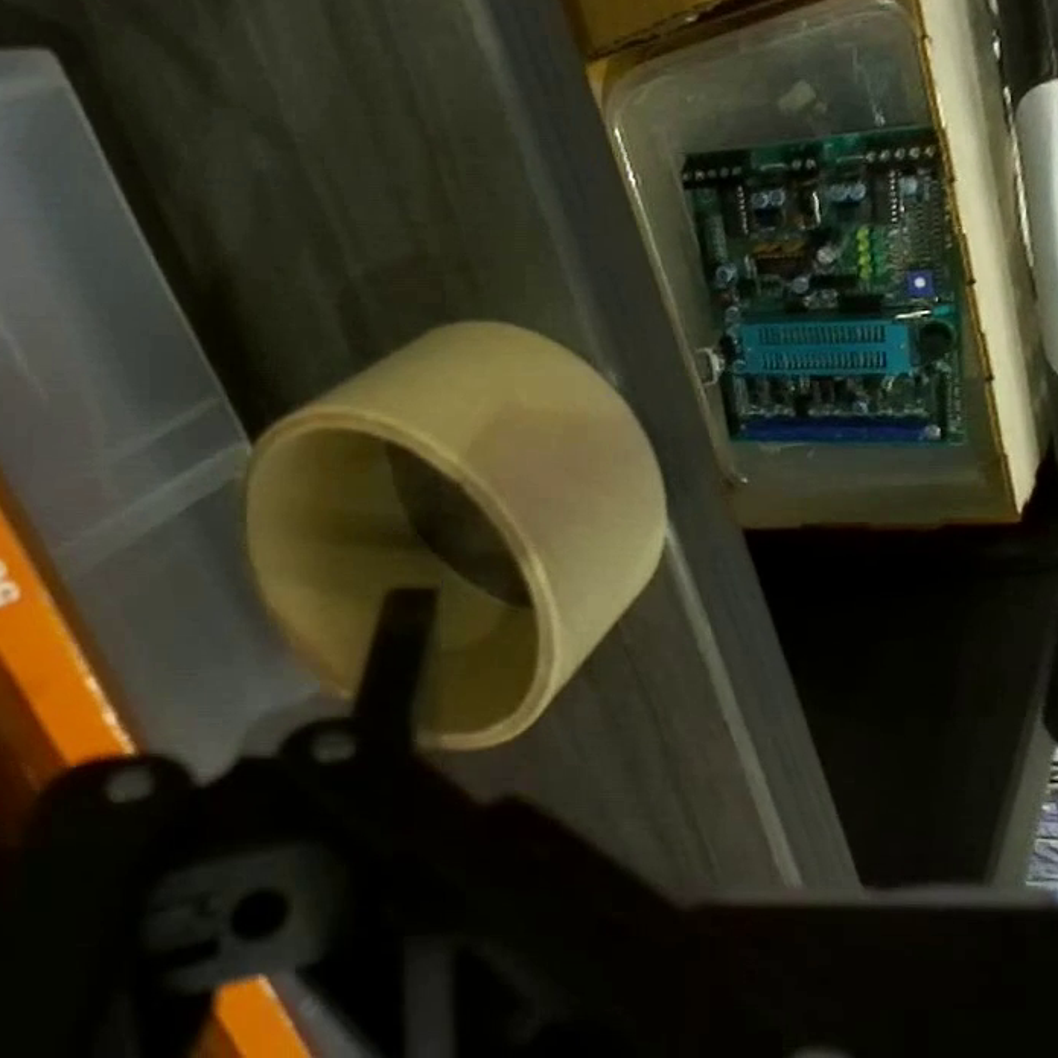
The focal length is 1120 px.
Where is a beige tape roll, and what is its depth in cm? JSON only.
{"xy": [460, 477], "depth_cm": 16.3}
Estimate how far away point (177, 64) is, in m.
0.208
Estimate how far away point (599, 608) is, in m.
0.181
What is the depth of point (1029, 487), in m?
0.443
